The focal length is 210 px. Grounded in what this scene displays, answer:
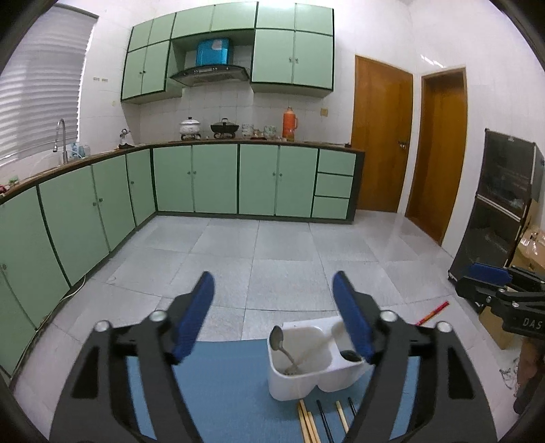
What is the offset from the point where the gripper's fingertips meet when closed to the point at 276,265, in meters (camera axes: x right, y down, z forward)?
(0.019, 0.253, 1.298)

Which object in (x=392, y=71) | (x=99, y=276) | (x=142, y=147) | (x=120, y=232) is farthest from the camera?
(x=392, y=71)

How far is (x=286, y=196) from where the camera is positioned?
2013 millimetres

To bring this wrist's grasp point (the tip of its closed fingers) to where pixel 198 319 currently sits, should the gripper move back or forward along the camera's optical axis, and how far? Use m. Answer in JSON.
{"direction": "back", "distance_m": 0.044}

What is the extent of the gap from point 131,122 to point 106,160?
124.1 cm

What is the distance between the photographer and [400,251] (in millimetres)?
1651

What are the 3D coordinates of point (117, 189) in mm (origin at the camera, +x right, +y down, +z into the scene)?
(-1267, -272, 1337)

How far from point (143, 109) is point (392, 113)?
127.52 inches

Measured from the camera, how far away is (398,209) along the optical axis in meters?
2.65

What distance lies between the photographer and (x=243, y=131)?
189.4 cm

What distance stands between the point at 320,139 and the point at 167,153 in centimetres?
170.5

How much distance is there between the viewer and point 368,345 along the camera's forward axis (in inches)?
2.39

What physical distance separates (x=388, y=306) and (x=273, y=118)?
2.16 meters

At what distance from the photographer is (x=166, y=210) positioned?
207.5cm

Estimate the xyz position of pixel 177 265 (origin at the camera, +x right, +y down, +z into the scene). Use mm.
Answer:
(-662, 292, 1319)

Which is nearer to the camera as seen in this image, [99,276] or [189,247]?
[99,276]

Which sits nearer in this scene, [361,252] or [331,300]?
[331,300]

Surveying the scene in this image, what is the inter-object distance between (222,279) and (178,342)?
4.133 ft

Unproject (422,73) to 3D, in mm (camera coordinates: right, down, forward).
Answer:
(1974, -1999, 1694)

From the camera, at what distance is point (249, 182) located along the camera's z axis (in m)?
1.96

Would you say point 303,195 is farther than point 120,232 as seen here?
Yes

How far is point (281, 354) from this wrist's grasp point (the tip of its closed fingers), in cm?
17.4

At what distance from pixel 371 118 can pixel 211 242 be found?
2.31m

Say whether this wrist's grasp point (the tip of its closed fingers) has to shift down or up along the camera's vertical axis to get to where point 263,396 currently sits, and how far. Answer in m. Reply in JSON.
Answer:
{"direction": "down", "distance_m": 0.229}

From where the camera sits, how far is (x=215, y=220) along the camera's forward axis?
2029 millimetres

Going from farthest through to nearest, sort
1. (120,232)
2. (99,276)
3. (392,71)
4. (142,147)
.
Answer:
(392,71) → (142,147) → (120,232) → (99,276)

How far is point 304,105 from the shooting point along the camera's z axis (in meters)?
2.13
